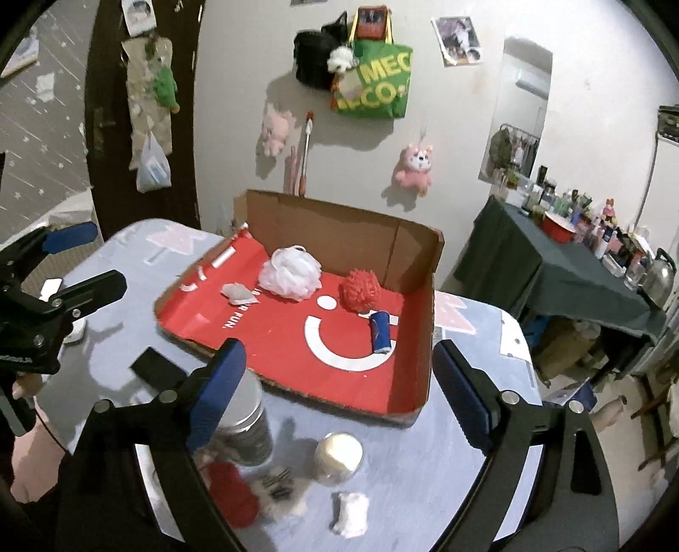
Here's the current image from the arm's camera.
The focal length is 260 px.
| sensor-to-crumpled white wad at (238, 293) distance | 39.1 centimeters |
